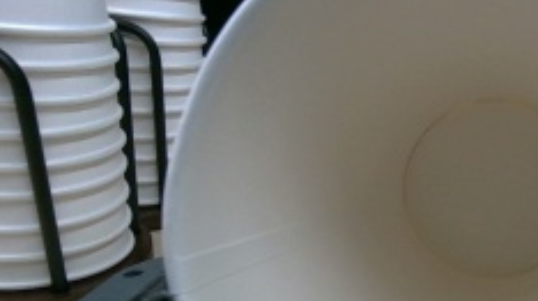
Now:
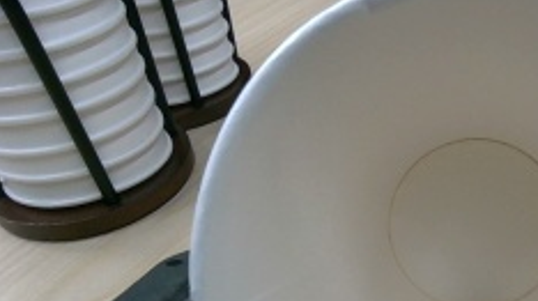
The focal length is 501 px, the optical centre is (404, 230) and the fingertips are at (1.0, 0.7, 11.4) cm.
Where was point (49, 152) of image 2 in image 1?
[9, 232]
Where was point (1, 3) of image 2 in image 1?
[12, 88]
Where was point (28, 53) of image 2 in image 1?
[23, 136]
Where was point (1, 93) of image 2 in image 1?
out of view
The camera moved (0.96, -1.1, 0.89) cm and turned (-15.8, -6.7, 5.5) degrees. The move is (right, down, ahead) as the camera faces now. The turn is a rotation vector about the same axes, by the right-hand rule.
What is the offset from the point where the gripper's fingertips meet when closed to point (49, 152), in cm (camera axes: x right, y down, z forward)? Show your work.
Same point in image 1: (9, 232)
Lens distortion: small
Without the rotation = (9, 232) rotated by (15.8, 6.7, -5.5) degrees = (83, 130)
Disparity in x = 83 - 49 = 34 px
Pixels from centre = 83 - 404 = -321 px
Depth = (focal length * move right - pixels from centre * move ahead) / disparity = (501 * 0.96 - (-321) * 0.89) / 34 = (480.96 - (-285.69)) / 34 = 766.65 / 34 = 22.5 cm
Right of the camera ≈ -16.1 cm
Down from the camera ≈ -3.6 cm
Offset = (right, down, depth) - fingertips = (-16.1, -3.6, 22.5) - (1.0, 0.7, 11.4) = (-17.1, -4.3, 11.1) cm
Is that point where the fingertips would close? no
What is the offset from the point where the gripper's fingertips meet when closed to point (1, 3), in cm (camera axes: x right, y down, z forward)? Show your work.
Same point in image 1: (12, 88)
Lens distortion: small
Without the rotation = (12, 88) rotated by (15.8, 6.7, -5.5) degrees = (45, -19)
Disparity in x = 45 - 1 = 44 px
Pixels from centre = 45 - 404 = -359 px
Depth = (focal length * move right - pixels from centre * move ahead) / disparity = (501 * 0.96 - (-359) * 0.89) / 44 = (480.96 - (-319.51)) / 44 = 800.47 / 44 = 18.2 cm
Right of the camera ≈ -14.8 cm
Down from the camera ≈ -8.4 cm
Offset = (right, down, depth) - fingertips = (-14.8, -8.4, 18.2) - (1.0, 0.7, 11.4) = (-15.8, -9.1, 6.8) cm
Is that point where the fingertips would close? no
